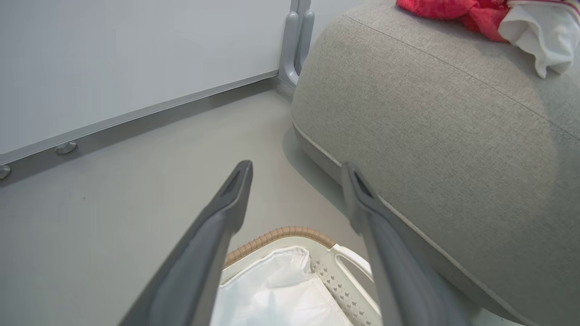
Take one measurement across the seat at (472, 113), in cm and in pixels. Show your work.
Real size ≈ 28.7 cm
Endpoints: (425, 239), (500, 43)
Apparent size = √((500 − 425)² + (239 − 43)²) = 210 px
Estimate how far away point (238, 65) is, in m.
0.563
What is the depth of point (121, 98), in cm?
41.1
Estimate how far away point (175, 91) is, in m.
0.485
